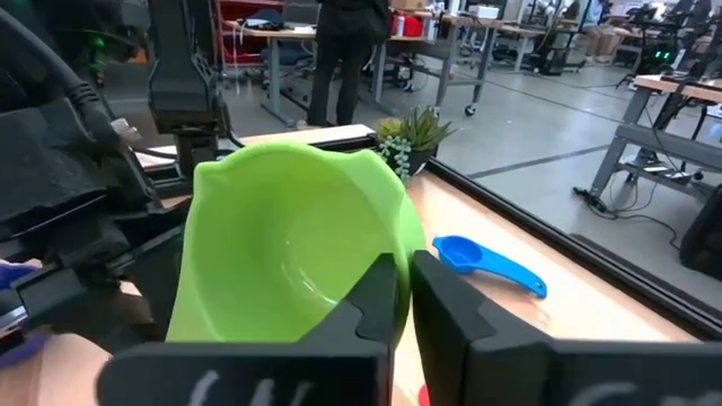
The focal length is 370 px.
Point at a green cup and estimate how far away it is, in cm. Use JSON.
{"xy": [301, 209], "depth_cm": 14.0}
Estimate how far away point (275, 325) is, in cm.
13.6
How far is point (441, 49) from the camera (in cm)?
347.2
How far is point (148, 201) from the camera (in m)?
0.176
